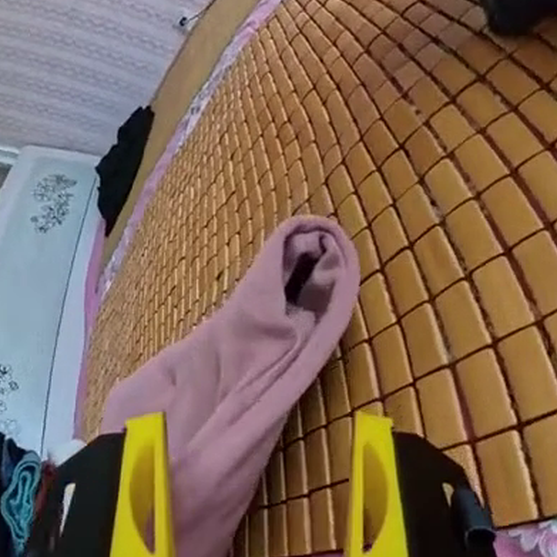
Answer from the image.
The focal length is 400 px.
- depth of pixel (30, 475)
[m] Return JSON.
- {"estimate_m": 0.696}
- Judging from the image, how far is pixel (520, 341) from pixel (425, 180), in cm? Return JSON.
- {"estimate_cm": 12.8}
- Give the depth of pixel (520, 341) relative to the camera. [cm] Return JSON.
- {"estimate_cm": 16.9}
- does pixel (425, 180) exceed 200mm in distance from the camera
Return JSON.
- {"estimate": true}
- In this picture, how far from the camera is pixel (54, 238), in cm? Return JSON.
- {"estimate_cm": 166.6}
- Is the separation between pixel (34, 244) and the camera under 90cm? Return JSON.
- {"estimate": false}
